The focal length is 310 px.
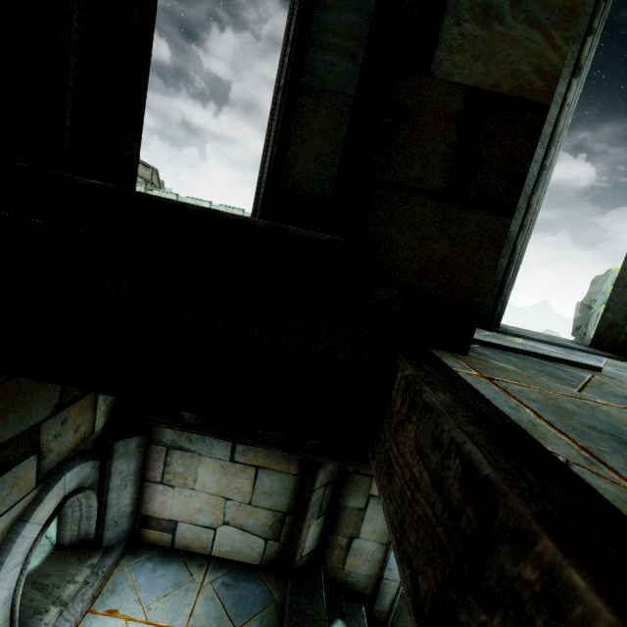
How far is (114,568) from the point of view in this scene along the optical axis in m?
3.17

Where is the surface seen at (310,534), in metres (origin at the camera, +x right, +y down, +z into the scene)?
(-0.04, 2.48, 3.52)

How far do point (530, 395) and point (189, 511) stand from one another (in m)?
3.67

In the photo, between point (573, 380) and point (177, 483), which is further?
point (177, 483)

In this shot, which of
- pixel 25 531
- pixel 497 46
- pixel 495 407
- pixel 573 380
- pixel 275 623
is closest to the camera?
pixel 495 407

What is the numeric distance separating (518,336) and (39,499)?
3996mm

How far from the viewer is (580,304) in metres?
43.2

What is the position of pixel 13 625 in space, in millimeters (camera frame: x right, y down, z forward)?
(-2194, 2280, 2291)

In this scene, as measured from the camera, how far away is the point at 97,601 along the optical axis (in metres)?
2.88

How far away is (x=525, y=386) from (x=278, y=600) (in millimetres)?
3570

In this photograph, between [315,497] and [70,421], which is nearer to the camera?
[70,421]

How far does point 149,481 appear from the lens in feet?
11.0

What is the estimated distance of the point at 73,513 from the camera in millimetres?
3000

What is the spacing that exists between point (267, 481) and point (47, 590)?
2.02 meters

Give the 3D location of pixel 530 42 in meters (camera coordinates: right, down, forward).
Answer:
(0.85, -1.06, 1.22)

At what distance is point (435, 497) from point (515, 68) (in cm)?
158

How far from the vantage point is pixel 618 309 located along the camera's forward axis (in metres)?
2.88

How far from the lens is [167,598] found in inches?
119

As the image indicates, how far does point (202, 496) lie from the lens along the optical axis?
3381 millimetres

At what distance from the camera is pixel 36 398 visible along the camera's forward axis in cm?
212

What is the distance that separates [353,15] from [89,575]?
4564 mm

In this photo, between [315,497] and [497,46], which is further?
[315,497]

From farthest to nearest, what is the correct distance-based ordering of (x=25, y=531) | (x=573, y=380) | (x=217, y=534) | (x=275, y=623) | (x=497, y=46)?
(x=217, y=534), (x=275, y=623), (x=25, y=531), (x=573, y=380), (x=497, y=46)
